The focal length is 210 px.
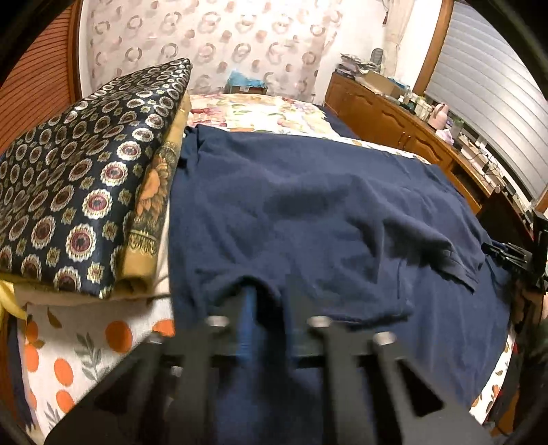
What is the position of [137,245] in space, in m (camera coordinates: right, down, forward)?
(-0.069, 0.007, 0.094)

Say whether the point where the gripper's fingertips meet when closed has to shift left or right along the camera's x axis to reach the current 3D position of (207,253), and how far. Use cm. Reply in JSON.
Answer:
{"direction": "left", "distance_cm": 4.0}

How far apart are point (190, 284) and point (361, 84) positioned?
196.1cm

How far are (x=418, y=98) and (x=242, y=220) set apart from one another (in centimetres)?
190.3

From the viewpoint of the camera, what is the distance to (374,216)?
157 mm

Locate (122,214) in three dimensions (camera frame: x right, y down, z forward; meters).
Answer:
(-0.072, -0.008, 0.084)

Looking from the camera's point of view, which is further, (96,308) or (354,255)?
(354,255)

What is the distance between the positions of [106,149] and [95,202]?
0.129 feet

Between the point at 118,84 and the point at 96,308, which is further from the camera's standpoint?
the point at 118,84

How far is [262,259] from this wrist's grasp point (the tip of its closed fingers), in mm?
19

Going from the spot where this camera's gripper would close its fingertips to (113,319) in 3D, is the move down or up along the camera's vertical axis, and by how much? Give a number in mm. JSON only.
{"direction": "down", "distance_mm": 19}

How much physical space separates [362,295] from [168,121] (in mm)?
195

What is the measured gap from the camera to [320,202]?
16.3 cm

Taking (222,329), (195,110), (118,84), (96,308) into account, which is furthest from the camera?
(195,110)

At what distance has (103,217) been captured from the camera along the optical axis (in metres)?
0.07

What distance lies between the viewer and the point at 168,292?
11.7cm

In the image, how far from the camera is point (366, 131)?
1.45 metres

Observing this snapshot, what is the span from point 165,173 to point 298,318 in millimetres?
125

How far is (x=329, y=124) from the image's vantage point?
1051 millimetres

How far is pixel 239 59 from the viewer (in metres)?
1.35

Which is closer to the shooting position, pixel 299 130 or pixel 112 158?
pixel 112 158

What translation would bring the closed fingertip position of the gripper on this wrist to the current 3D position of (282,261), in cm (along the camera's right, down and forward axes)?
(0.8, -1.6, 0.4)

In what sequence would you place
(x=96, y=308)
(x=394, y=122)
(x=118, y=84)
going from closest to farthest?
(x=96, y=308) < (x=118, y=84) < (x=394, y=122)

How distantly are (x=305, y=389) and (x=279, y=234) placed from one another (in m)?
0.10

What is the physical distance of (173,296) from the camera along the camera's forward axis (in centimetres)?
11.5

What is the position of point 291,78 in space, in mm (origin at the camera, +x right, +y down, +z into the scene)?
(185, -1393, 1545)

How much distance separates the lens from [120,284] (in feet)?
0.30
